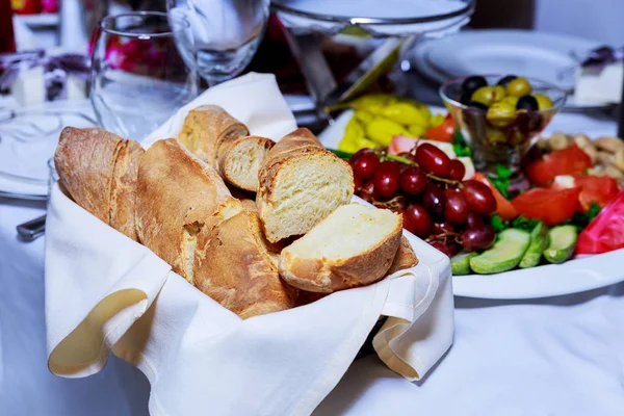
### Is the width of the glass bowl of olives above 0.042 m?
Yes.

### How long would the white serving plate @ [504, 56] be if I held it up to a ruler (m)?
Best guess, 0.22 m.

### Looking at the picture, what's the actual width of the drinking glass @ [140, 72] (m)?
Around 0.09 m, I'd say.

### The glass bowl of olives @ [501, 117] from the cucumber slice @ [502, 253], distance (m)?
My estimate is 0.18 m.

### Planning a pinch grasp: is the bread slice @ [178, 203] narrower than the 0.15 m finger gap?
Yes.

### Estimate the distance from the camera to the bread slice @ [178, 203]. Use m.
About 0.73 m.

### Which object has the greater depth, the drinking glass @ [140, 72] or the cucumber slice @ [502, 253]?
I think the drinking glass.

